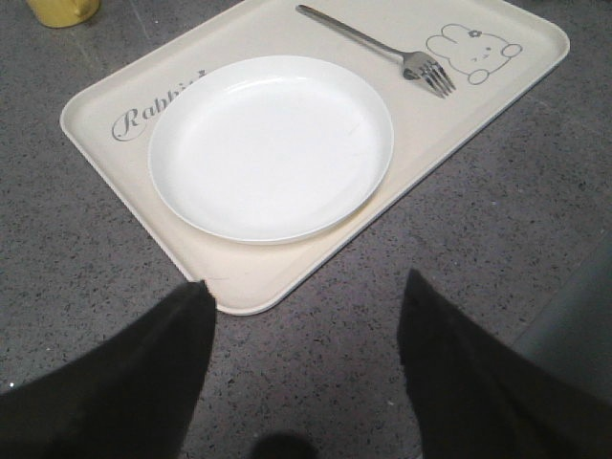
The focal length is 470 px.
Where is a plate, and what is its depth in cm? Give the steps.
Location: (274, 145)
Opposite edges: (149, 149), (392, 149)
Apparent size = 392 − 149 = 243 px
Physical size ≈ 18.2 cm
Depth = focal length × physical size / apparent size = 470 × 18.2 / 243 = 35.2 cm
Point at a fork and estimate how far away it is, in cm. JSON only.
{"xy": [419, 64], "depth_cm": 41.0}
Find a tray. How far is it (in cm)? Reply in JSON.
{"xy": [495, 48], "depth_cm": 41.8}
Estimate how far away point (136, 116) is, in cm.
40.3
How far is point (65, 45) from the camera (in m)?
0.471
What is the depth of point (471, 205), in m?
0.330
